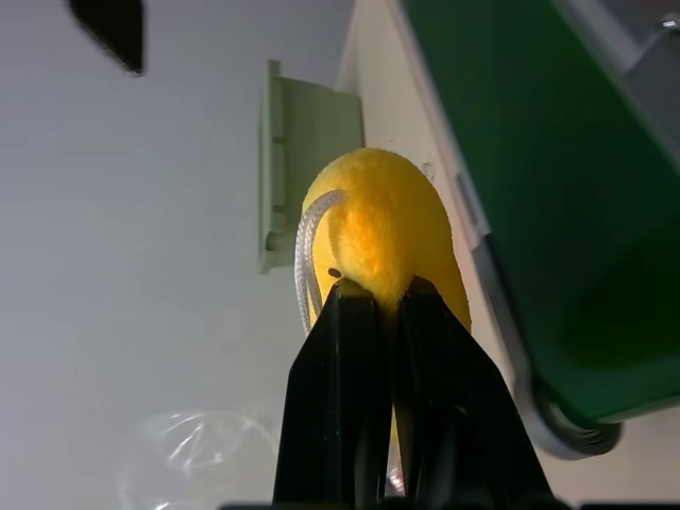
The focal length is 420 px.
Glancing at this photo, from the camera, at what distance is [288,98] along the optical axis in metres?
0.580

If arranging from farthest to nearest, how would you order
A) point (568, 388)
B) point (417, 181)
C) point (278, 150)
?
point (278, 150), point (568, 388), point (417, 181)

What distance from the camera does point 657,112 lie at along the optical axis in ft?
0.360

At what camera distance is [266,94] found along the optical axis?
1.865 ft

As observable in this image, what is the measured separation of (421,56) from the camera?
0.270 m

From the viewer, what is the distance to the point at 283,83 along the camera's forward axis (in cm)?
58.0

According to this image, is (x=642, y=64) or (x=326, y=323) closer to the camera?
(x=326, y=323)

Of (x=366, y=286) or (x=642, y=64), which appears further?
(x=642, y=64)

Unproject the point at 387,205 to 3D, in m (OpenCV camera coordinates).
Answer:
(0.010, -0.010, 0.085)

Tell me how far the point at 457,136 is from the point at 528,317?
105mm

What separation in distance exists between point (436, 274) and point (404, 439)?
0.035 m

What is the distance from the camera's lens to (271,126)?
546 mm

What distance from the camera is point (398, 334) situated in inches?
2.94

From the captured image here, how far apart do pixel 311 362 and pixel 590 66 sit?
134 millimetres

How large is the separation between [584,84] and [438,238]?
0.298 ft

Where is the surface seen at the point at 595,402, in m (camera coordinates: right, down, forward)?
(0.083, 0.048, 0.134)

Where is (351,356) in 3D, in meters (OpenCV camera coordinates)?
(0.002, 0.016, 0.065)

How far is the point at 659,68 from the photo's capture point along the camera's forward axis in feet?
0.361

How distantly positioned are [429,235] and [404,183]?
12 millimetres

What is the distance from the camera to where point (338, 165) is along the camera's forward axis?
0.094 metres

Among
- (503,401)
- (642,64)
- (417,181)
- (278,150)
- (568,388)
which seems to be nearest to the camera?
(503,401)

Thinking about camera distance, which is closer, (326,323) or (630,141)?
(326,323)
